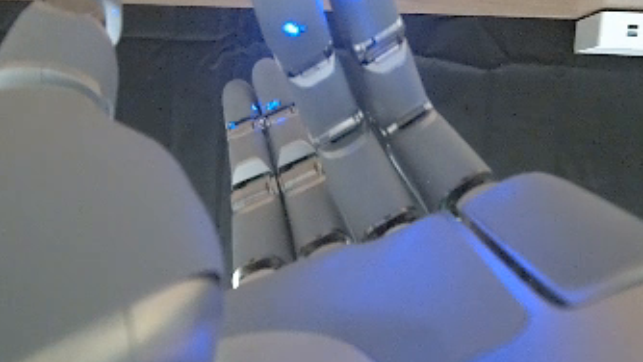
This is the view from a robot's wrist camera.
camera-to-surface at <547, 4> distance ... 536 millimetres
the surface at <445, 20> depth value ... 635 millimetres
depth of the surface at <154, 120> ... 704 millimetres
farther from viewpoint the surface at <532, 2> vs the surface at <555, 128> ... the surface at <555, 128>
estimated depth of the surface at <513, 70> ... 633 millimetres
the surface at <642, 43> depth (from camera) ... 558 millimetres
point-to-point distance the surface at <532, 2>–the surface at <513, 70> ... 117 millimetres
real distance the surface at <547, 4> to the surface at <154, 120> ... 597 millimetres
